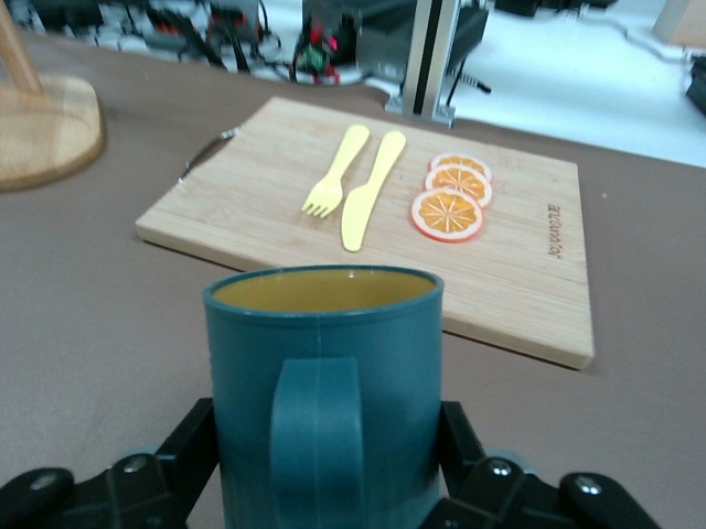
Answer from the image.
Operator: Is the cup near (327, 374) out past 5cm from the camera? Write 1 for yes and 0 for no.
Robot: 1
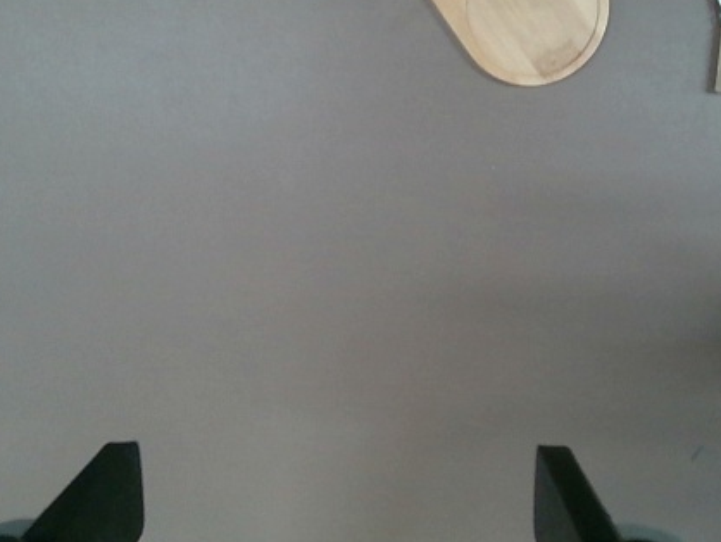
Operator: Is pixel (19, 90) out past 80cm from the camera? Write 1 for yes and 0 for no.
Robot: 0
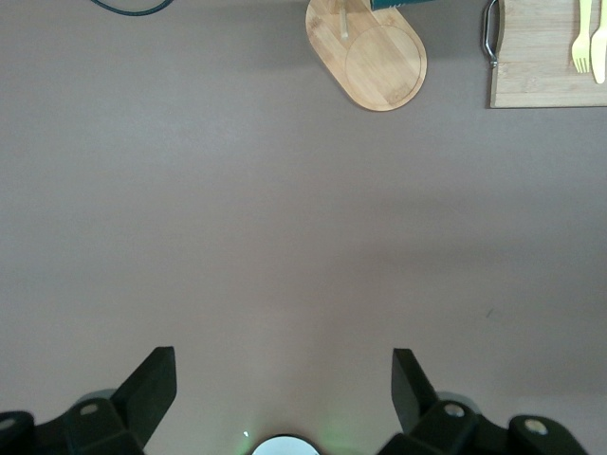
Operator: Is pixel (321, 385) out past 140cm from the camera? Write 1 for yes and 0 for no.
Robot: 0
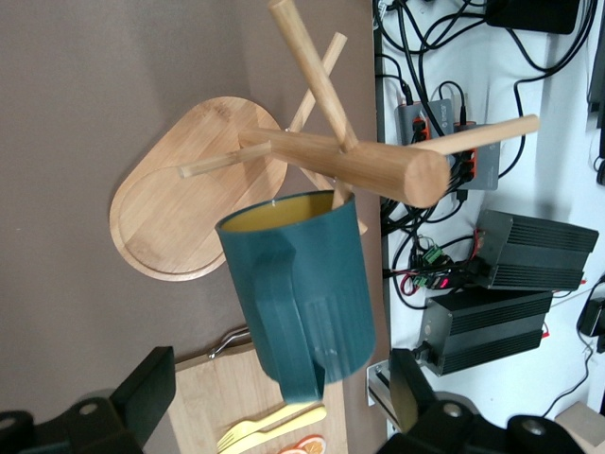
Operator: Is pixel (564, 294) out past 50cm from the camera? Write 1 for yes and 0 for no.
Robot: 1
